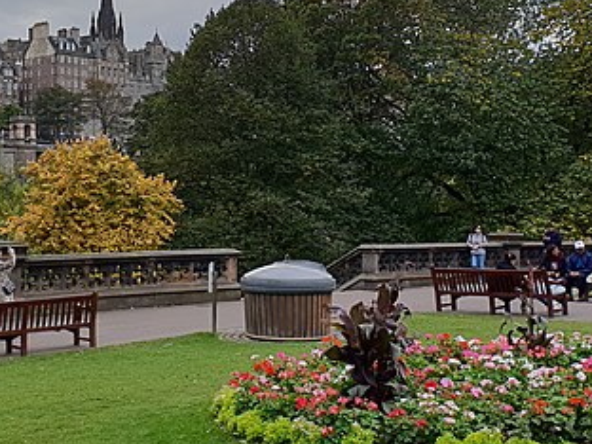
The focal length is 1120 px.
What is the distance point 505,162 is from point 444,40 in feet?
16.1

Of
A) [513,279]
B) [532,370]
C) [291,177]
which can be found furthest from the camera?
[291,177]

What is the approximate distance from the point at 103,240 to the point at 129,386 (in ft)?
57.9

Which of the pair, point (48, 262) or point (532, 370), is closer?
point (532, 370)

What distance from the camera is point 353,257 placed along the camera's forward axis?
28090 mm

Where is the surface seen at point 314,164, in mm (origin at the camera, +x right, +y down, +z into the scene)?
(578, -1911, 37030)

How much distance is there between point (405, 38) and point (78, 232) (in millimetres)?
16381

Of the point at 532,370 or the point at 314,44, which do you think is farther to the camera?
the point at 314,44

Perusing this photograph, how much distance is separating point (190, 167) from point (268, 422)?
2938 centimetres

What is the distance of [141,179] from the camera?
30004mm

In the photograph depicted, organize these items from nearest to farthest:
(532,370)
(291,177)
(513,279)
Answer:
1. (532,370)
2. (513,279)
3. (291,177)

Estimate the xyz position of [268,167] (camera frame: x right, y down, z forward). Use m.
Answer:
(-0.94, -1.82, 37.76)

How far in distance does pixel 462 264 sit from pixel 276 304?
13856 millimetres

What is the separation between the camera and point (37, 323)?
51.2 ft

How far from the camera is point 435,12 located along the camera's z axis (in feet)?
137

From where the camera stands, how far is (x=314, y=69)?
3872 centimetres

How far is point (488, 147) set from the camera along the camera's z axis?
126ft

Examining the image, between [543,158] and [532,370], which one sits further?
[543,158]

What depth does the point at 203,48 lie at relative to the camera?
3895 centimetres

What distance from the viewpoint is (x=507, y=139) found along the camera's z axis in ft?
124

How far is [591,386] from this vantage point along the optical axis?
9.33 meters

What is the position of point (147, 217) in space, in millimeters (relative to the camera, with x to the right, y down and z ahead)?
(-3993, -127, 29854)

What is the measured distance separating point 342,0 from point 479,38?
17.0 feet
